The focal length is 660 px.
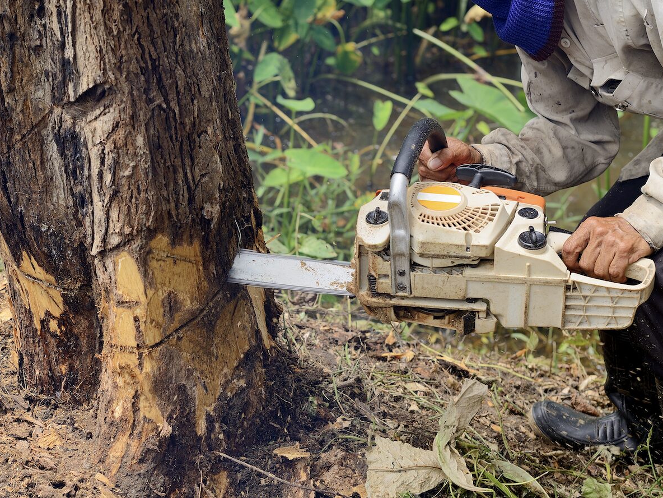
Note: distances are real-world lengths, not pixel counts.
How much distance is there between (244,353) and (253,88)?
8.60ft

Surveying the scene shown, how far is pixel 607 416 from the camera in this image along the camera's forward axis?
93.8 inches

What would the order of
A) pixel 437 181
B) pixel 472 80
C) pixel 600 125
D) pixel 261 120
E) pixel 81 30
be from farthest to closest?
pixel 261 120, pixel 472 80, pixel 600 125, pixel 437 181, pixel 81 30

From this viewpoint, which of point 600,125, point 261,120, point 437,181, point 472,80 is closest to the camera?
point 437,181

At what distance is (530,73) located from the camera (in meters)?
2.15

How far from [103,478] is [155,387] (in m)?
0.30

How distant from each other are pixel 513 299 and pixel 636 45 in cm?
74

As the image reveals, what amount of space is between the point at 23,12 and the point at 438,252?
1.04m

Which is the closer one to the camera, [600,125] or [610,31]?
[610,31]

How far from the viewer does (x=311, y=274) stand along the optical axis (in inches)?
69.7

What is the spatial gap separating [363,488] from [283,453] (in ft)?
0.83

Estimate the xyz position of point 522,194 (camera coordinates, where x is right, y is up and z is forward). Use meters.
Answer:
(0.48, 0.14, 1.69)

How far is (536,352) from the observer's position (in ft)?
10.5

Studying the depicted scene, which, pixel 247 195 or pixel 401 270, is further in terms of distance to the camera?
pixel 247 195

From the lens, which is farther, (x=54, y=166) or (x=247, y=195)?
(x=247, y=195)

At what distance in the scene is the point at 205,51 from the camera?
155cm

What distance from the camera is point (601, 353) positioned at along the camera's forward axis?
121 inches

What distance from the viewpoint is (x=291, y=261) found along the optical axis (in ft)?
5.90

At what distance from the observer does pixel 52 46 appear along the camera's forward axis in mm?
1409

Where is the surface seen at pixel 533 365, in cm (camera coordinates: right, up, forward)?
(87, -50, 287)

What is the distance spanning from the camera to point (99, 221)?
5.09 feet

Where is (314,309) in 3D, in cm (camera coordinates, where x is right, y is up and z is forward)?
(-7, -27, 289)

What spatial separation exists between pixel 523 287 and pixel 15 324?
140 cm
